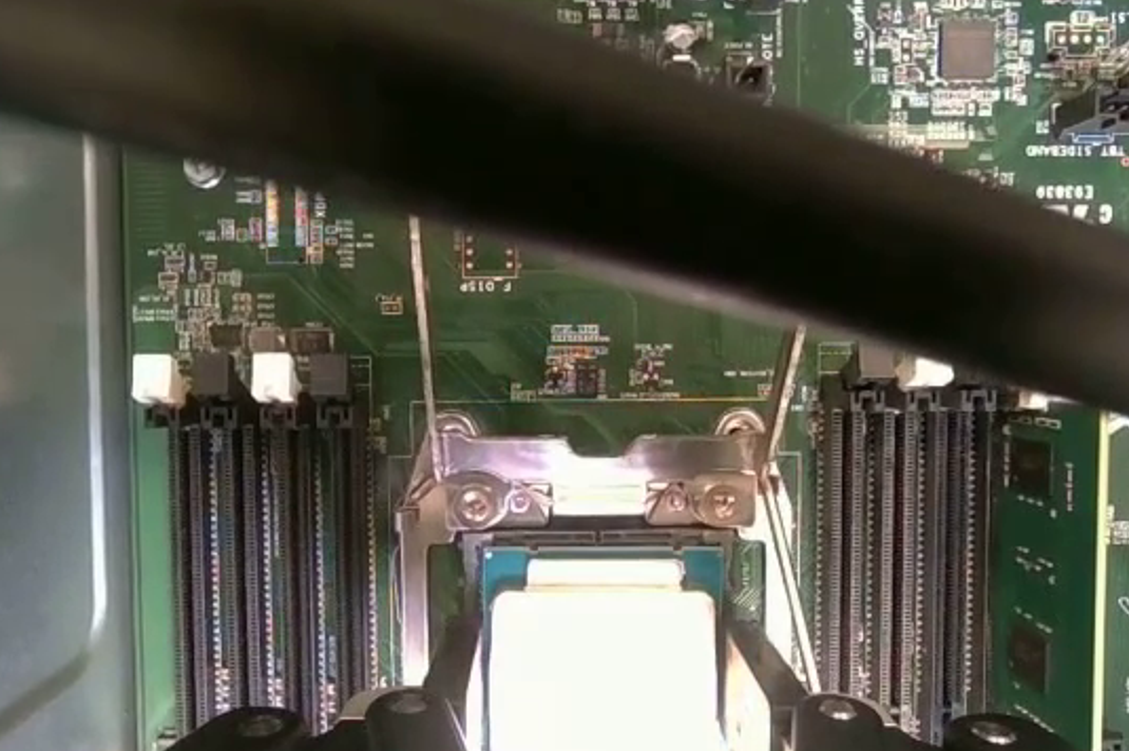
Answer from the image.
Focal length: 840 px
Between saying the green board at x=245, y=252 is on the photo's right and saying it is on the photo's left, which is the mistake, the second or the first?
The first
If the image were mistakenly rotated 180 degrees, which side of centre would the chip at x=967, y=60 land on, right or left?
Left
